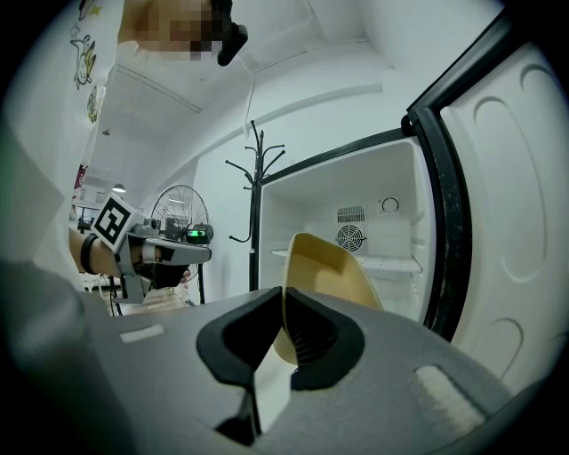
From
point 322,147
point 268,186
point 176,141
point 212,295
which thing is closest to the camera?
point 268,186

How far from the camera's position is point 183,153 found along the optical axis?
5.904 feet

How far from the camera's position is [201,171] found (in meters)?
1.519

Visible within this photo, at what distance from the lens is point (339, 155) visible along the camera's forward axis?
22.3 cm

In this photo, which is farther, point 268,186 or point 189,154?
point 189,154

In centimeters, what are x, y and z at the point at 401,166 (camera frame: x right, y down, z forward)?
(21.4, -10.7, 19.0)

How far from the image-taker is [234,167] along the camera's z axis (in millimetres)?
1174

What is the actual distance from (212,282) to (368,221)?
4.716 feet

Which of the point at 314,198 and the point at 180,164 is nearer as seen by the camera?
the point at 314,198

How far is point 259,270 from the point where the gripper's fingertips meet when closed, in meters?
0.289

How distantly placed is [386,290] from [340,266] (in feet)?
0.818

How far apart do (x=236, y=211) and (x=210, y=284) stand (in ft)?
2.752

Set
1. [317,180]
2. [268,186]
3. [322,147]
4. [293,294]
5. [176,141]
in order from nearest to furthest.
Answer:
[293,294] → [317,180] → [268,186] → [322,147] → [176,141]

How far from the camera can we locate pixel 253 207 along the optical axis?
737 mm

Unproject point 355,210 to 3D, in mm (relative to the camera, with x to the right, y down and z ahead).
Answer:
(218, -45, 390)

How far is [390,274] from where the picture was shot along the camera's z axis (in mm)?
297

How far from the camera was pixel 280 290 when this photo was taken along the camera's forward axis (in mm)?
106

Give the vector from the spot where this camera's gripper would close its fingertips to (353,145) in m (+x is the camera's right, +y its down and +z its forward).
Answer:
(0.128, -0.194, 0.097)

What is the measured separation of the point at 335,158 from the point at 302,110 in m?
1.060

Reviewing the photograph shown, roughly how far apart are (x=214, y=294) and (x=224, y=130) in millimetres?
1817

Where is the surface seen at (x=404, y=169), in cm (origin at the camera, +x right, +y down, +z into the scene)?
(22.6, -10.4, 19.2)

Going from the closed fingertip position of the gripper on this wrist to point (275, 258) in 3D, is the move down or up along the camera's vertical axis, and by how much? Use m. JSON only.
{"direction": "down", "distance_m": 0.051}

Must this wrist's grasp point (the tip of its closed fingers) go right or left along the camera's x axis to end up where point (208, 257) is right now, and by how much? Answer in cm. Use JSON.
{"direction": "left", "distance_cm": 11.0}

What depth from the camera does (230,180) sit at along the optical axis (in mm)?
1177

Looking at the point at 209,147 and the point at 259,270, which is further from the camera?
the point at 209,147

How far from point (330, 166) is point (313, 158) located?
4.1cm

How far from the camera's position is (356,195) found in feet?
1.252
